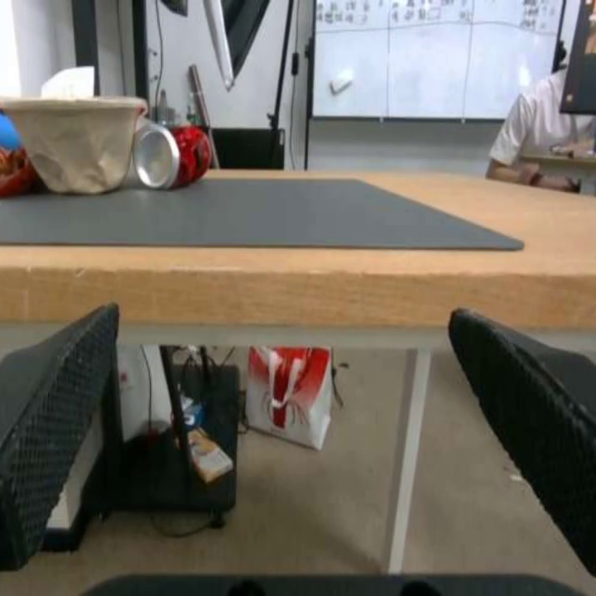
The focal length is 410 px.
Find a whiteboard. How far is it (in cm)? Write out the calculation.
Location: (413, 59)
Edge pixels: (314, 59), (552, 59)
Size in the image = 552 - 314 = 238 px
Physical size ≈ 140.8 cm
Depth = focal length × physical size / size in the image = 410 × 140.8 / 238 = 242.6 cm
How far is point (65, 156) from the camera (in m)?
0.371
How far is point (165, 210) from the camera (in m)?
0.313
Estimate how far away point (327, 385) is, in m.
1.418
